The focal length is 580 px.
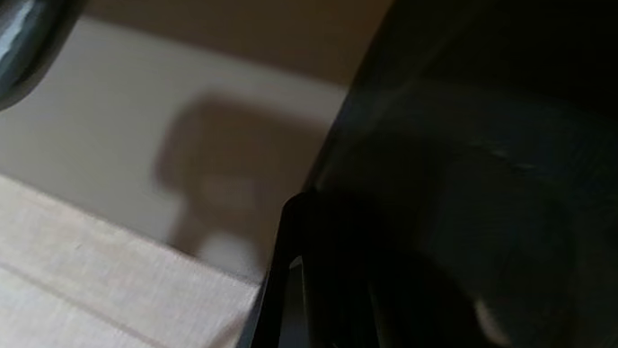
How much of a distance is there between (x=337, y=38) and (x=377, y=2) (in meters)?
0.017

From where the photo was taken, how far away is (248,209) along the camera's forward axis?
188 millimetres

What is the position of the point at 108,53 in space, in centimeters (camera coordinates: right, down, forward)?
(-7.6, -4.5, 21.9)

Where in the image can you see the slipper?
(559, 174)

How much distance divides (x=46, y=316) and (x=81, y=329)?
24 mm

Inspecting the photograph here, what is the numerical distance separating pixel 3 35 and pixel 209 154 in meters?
0.098

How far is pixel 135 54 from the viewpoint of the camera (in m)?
0.215

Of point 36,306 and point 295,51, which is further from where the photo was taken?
point 36,306

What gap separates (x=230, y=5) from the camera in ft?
0.678

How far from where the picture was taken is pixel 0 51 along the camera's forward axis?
22.3 centimetres

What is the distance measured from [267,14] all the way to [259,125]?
0.039 metres

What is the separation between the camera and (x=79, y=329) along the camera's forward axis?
28.2 cm

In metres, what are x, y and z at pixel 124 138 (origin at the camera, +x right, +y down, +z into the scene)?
(-0.067, -0.012, 0.209)

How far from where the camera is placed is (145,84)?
0.693 ft

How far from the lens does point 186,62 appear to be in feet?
0.682

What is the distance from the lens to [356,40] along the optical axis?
189 millimetres
